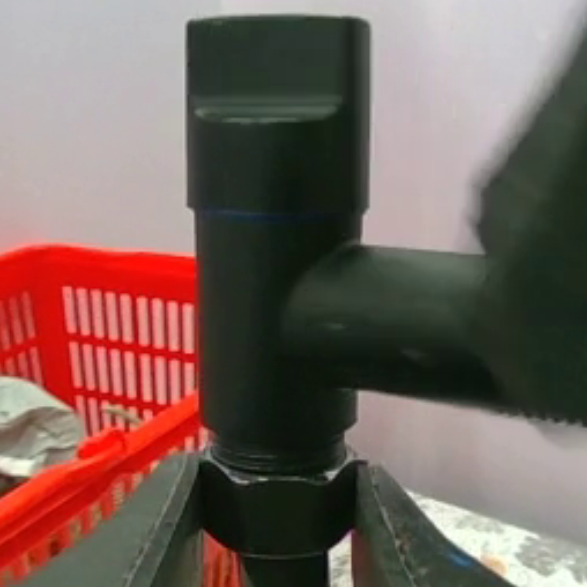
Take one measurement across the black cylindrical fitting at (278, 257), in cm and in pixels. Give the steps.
Real span ≈ 6.2 cm
Opposite edges: (278, 17), (278, 472)
Span in pixels = 472 − 17 = 455 px
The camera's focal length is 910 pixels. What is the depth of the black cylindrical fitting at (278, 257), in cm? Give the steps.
Distance = focal length × real span / span in pixels = 910 × 6.2 / 455 = 12.4 cm
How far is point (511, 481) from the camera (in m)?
0.843
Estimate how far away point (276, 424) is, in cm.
12.8
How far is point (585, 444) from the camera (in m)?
0.785
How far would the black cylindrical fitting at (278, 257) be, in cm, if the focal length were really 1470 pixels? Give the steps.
Distance = focal length × real span / span in pixels = 1470 × 6.2 / 455 = 20.0 cm
